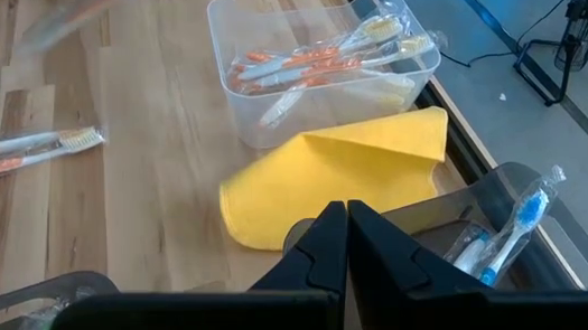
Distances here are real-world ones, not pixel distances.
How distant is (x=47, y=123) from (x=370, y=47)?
322 millimetres

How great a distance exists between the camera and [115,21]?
44.6 cm

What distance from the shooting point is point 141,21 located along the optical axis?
1.472 ft

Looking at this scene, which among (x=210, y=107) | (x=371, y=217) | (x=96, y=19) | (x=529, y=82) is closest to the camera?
(x=371, y=217)

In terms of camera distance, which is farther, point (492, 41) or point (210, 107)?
point (492, 41)

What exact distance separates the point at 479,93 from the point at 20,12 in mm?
1717

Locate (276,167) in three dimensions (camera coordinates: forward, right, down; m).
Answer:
(0.304, -0.014, 0.002)

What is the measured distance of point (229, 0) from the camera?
35.1 centimetres

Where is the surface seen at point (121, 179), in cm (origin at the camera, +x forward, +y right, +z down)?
(33.1, -15.2, 1.3)

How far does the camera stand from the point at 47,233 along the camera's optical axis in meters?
0.301

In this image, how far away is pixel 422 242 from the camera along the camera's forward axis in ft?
1.003

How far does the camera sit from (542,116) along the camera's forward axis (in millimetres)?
1589

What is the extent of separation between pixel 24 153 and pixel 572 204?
167.5cm

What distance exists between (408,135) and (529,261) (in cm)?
14.1

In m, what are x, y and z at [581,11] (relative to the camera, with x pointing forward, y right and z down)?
(1.467, 1.256, -0.669)

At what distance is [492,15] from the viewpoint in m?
2.023

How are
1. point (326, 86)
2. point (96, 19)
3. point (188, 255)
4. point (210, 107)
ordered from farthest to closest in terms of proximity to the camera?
point (96, 19) → point (210, 107) → point (326, 86) → point (188, 255)

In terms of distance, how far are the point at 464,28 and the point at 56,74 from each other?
2060 millimetres

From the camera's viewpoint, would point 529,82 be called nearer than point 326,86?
No

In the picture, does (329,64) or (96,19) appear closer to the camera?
(329,64)

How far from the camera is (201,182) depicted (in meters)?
0.331

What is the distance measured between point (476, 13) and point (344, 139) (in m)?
2.170

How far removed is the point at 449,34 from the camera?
1.897m
